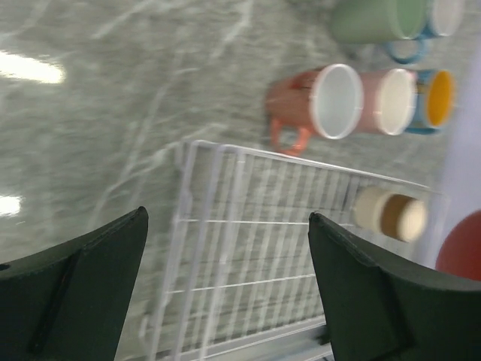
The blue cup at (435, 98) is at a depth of 17.8 in.
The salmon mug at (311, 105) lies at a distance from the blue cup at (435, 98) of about 10.9 in.
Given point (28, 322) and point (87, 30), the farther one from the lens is point (87, 30).
